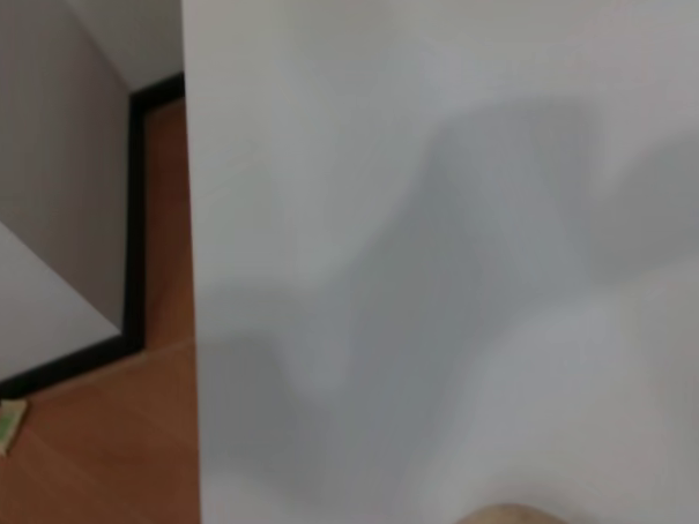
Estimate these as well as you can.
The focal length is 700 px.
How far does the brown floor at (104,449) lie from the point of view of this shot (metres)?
That's 1.262 m.
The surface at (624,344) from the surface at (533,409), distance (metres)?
~0.043 m
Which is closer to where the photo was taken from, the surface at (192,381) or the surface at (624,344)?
Should be the surface at (624,344).
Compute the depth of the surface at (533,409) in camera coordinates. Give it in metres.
Somewhere near 0.266 m.
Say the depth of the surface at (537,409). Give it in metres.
Around 0.265 m.
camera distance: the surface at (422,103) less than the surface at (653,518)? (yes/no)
no
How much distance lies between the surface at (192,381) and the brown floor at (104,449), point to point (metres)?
That's roughly 0.191 m.
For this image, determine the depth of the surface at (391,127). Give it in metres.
The depth is 0.387 m.
